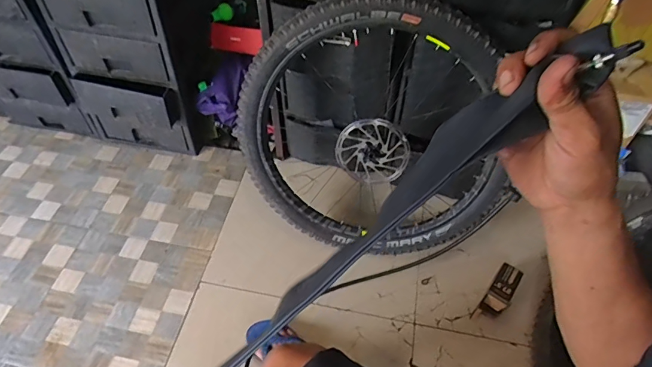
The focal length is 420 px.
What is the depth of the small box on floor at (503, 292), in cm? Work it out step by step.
Edges: (515, 267), (488, 313)
Actual size ~ 14.4 cm
Size in the image = sqrt((515 - 488)**2 + (313 - 267)**2) = 53 px
Depth = focal length * actual size / size in the image = 420 * 14.4 / 53 = 114.1 cm
